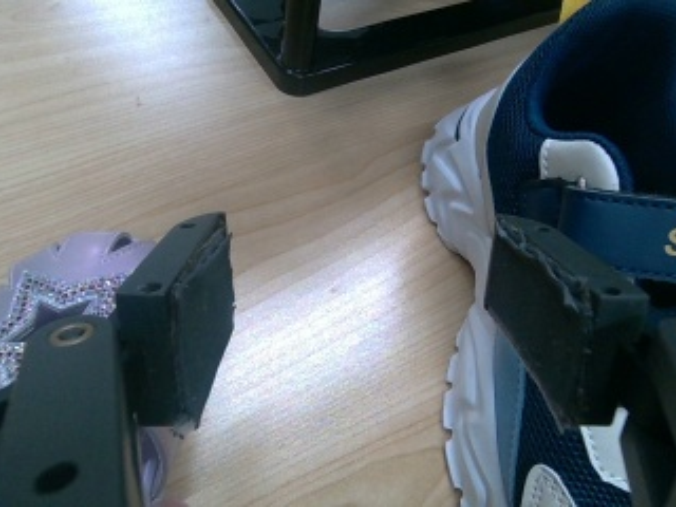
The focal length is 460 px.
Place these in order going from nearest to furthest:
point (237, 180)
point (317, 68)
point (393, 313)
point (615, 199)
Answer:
point (615, 199) < point (393, 313) < point (237, 180) < point (317, 68)

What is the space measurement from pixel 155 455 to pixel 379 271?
0.114 metres

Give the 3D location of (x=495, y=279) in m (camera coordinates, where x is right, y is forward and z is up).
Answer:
(0.035, 0.103, -0.006)

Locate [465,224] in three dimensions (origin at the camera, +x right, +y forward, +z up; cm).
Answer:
(5.5, 19.7, 1.2)

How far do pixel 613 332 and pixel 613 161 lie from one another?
0.229ft

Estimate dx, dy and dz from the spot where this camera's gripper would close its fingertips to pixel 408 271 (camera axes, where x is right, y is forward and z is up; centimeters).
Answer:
(2.3, 9.3, -0.6)

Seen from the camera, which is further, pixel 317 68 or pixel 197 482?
pixel 317 68

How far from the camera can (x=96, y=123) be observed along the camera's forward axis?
0.218m

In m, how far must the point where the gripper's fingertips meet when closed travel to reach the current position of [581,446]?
0.080

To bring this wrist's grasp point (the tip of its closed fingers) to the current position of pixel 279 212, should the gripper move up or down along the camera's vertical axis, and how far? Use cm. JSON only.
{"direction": "up", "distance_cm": 2.1}

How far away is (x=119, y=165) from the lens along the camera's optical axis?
0.682ft

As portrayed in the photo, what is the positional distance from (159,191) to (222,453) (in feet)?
0.379

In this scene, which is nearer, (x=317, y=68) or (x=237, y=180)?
(x=237, y=180)

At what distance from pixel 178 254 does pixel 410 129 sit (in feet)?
0.628

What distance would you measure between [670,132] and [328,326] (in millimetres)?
144

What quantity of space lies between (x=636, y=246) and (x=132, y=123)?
0.703ft

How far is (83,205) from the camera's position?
194mm

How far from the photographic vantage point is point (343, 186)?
0.223 m

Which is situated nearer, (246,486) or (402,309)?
(246,486)

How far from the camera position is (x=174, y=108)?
0.756 feet

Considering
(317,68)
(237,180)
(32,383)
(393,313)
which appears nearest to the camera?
(32,383)

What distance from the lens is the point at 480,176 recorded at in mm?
186

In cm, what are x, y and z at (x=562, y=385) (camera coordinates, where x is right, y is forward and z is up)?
(3.9, 8.0, -2.3)

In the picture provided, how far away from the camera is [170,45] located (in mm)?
254

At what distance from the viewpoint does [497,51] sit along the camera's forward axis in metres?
0.300

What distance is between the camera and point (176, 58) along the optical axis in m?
0.249

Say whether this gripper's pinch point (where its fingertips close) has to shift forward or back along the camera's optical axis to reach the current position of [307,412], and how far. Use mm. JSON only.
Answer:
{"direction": "forward", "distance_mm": 55}
